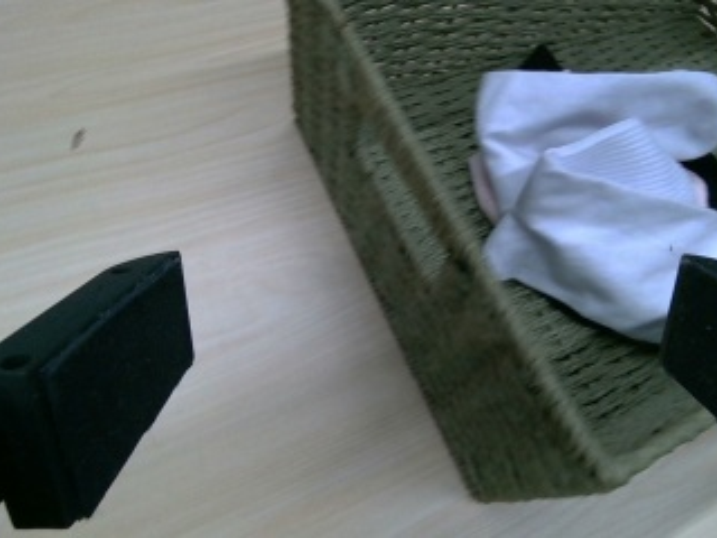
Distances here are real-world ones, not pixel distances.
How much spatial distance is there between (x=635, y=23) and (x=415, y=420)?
14.77 inches

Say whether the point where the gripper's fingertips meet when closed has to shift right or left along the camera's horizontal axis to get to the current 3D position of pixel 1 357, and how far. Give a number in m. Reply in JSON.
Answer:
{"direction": "left", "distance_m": 0.060}

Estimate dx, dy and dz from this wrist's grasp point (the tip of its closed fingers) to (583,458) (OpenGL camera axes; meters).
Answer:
(0.046, -0.046, -0.020)

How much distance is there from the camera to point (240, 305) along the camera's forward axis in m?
0.27

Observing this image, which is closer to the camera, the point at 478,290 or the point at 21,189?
the point at 478,290

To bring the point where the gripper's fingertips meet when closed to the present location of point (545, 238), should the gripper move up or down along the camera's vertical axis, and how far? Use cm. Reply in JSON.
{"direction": "up", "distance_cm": 2.4}

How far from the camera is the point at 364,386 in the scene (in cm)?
25.4

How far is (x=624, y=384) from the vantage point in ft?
0.85

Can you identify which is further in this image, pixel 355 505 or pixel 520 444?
pixel 355 505

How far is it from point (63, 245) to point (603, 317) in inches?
11.74

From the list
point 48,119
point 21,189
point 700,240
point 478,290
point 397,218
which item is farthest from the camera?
point 48,119

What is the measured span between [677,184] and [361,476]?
0.24 meters

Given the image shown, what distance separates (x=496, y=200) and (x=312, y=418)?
0.16 meters

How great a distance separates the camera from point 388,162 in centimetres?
23.0

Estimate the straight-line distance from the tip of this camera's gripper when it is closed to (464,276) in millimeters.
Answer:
57

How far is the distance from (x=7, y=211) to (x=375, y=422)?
0.23 m

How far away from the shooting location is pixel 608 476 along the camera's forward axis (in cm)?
12.7

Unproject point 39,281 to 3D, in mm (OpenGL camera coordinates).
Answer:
(-167, -6, -266)

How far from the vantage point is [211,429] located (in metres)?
0.24

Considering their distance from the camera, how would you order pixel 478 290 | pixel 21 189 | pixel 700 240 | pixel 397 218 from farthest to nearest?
pixel 21 189
pixel 700 240
pixel 397 218
pixel 478 290

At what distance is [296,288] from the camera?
0.904 ft

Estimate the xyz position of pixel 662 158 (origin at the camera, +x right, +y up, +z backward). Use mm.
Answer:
(174, 64, -266)

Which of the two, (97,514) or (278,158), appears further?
(278,158)

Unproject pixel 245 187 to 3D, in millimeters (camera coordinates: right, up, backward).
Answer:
(-68, 50, -302)

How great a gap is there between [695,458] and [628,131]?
7.23 inches

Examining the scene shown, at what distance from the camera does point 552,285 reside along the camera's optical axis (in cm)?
26.8

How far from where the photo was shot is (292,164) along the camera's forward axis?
31.2 centimetres
